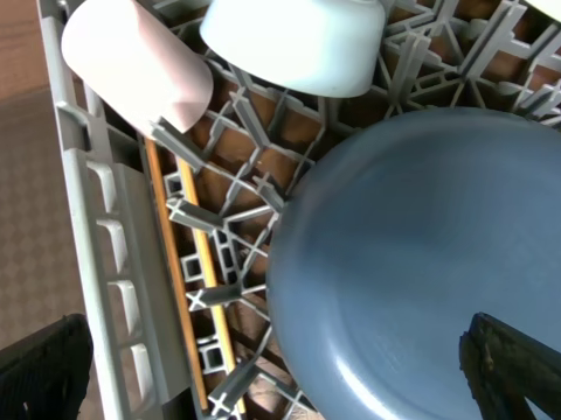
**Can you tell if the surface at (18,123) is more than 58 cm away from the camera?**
No

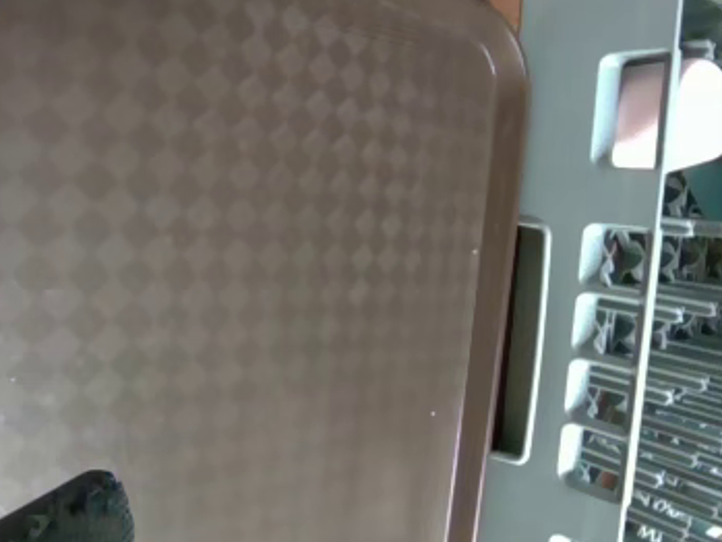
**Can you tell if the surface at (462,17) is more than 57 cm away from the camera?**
No

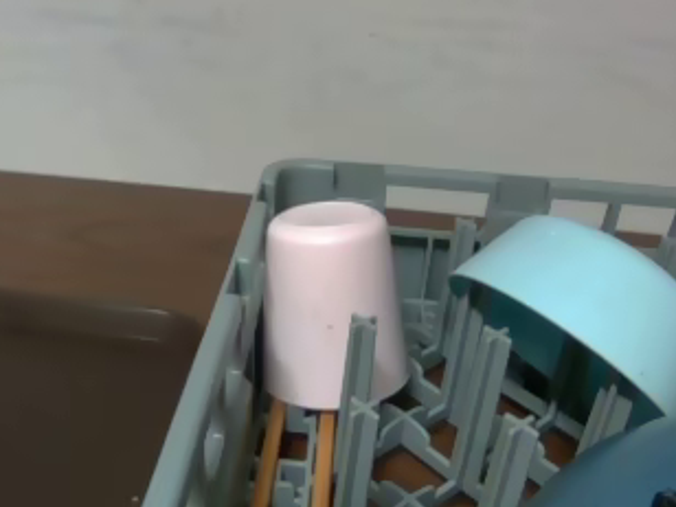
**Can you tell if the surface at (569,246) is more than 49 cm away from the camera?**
No

